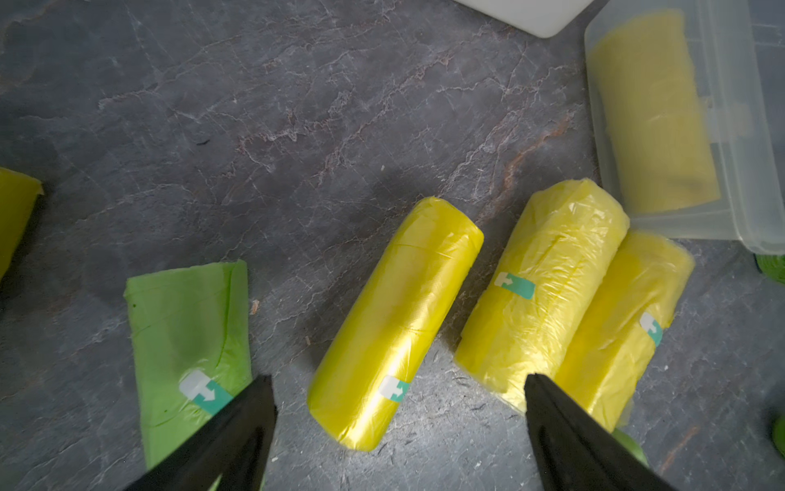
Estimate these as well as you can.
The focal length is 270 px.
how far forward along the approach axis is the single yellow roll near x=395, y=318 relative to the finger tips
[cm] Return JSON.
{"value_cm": 5.2}
